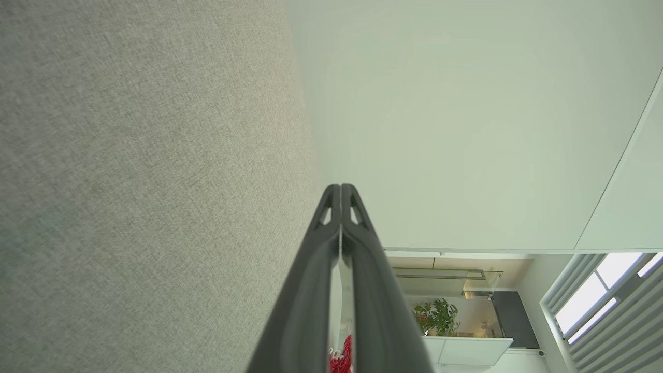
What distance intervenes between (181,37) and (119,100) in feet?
0.19

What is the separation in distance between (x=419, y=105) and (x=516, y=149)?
11.67 inches

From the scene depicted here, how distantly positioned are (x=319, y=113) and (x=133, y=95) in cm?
59.7

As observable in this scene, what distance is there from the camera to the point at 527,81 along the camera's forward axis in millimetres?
577

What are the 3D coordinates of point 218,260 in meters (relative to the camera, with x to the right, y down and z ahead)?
(-0.081, 0.058, 0.181)

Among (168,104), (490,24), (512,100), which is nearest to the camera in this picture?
(168,104)

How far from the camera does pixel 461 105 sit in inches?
24.82

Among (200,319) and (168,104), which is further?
(200,319)

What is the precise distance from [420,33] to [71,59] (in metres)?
0.62

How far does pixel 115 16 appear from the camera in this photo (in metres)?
0.11

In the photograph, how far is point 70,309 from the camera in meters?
0.10

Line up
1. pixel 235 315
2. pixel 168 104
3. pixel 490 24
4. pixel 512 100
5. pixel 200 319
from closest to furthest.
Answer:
1. pixel 168 104
2. pixel 200 319
3. pixel 235 315
4. pixel 490 24
5. pixel 512 100

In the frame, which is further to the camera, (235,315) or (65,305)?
(235,315)

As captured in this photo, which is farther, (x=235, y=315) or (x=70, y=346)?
(x=235, y=315)

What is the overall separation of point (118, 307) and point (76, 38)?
0.13 m

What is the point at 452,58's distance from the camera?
1.891 ft

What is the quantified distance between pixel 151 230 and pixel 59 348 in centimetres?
6.1

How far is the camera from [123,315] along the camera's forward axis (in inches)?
4.92

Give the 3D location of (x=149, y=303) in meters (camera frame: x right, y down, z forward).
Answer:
(-0.102, 0.070, 0.137)

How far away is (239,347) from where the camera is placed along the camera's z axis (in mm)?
205

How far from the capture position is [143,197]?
13.1 cm

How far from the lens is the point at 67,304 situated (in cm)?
10.3

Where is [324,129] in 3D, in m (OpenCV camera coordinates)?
(-0.019, -0.145, 0.723)
